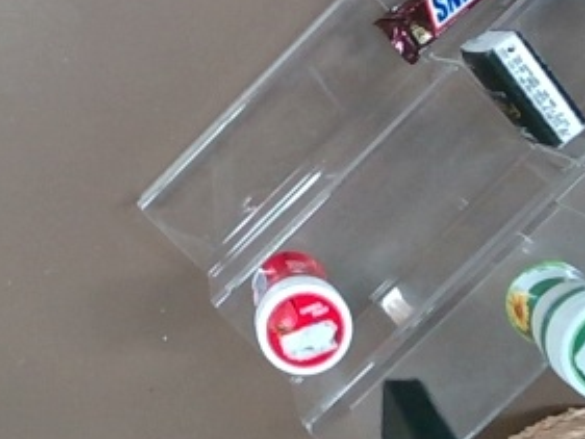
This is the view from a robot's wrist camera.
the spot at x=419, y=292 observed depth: 630mm
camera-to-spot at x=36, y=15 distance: 583mm
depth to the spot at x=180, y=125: 613mm
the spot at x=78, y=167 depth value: 610mm
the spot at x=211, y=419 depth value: 662mm
